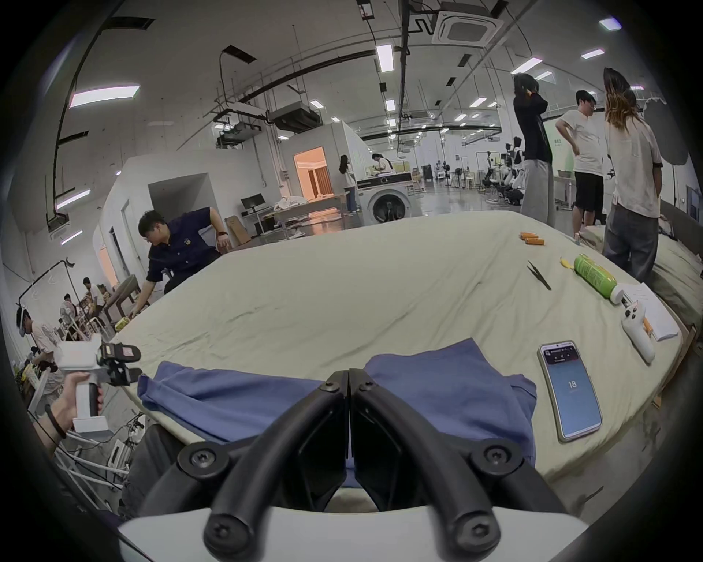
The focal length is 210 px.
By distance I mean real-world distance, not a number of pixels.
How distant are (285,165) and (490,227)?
749.3 cm

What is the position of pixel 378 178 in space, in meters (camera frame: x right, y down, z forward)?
(0.278, -1.063, 1.976)

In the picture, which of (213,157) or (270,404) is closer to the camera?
(270,404)

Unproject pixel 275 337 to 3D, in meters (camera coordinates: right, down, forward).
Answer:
(-0.160, 0.117, 0.411)

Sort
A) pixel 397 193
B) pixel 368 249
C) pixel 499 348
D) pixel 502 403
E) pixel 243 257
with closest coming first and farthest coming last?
pixel 502 403
pixel 499 348
pixel 368 249
pixel 243 257
pixel 397 193

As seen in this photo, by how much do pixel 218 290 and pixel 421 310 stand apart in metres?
0.778

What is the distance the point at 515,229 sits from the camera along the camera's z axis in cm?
66.4

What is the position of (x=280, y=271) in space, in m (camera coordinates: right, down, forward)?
(-0.274, -0.038, 0.768)

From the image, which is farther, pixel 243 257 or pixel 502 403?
pixel 243 257

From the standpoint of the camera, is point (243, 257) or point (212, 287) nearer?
point (212, 287)

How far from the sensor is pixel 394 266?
1.943 ft

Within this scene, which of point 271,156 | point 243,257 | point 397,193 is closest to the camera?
point 243,257

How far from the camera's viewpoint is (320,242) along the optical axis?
1.027 m

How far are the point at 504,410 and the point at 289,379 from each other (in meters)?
0.305

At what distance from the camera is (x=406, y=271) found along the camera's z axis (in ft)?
1.794

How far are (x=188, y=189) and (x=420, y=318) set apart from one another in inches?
280.35

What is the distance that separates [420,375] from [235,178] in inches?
277.01

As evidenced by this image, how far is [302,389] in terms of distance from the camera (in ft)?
0.920

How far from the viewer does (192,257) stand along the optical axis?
4.649 ft

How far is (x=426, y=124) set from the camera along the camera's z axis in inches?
250.94

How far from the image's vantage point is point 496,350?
255 millimetres

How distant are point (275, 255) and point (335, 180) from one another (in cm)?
638.0

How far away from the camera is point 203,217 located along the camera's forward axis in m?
1.431
